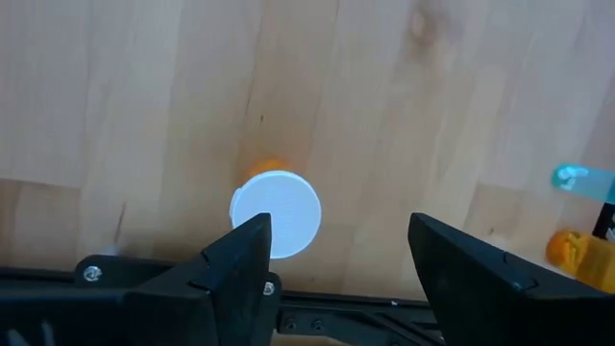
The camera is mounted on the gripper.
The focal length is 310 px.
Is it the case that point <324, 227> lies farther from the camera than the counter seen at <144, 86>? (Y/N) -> Y
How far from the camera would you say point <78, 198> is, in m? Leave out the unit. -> 0.197
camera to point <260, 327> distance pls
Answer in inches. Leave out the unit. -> 8.2
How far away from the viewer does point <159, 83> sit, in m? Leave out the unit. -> 0.192
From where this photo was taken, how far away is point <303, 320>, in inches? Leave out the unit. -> 8.8
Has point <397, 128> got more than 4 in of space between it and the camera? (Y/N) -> Y
